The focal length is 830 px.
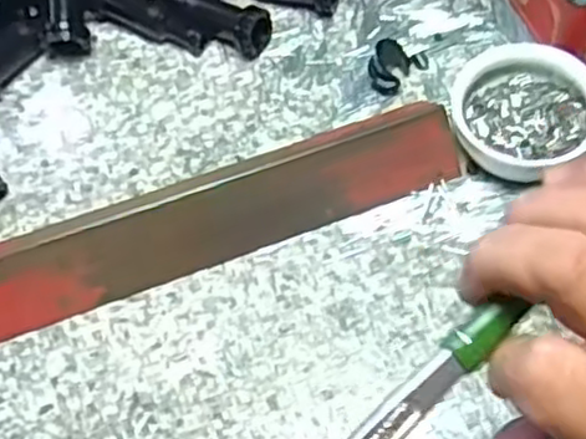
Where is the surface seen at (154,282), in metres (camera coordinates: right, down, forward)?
(-0.061, 0.030, 0.394)

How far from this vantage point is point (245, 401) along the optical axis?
0.357 meters

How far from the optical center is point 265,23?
1.469 feet

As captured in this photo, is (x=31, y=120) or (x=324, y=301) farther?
(x=31, y=120)

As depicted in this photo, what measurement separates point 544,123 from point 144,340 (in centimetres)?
21.6

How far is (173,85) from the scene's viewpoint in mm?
455

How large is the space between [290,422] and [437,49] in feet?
0.721

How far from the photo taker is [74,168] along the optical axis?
43.2 cm

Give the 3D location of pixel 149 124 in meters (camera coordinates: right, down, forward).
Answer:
(-0.070, -0.047, 0.442)

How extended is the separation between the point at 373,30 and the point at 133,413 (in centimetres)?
24.0

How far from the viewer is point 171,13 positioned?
0.463 metres

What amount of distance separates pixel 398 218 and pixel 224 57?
138mm

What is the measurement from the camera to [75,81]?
462mm

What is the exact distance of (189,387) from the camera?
1.192 feet

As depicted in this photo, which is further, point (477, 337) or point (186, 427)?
point (186, 427)

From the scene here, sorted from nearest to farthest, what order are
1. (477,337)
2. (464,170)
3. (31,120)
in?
(477,337), (464,170), (31,120)

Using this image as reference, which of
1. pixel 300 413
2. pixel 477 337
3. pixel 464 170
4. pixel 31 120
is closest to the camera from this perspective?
pixel 477 337

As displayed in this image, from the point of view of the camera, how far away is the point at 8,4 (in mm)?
471

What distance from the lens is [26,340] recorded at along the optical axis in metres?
0.384

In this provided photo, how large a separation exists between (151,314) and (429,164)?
148 millimetres

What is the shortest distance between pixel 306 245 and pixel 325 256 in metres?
0.011

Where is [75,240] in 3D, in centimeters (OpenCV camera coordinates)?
(-9.3, 1.0, 38.3)

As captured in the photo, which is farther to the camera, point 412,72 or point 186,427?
point 412,72
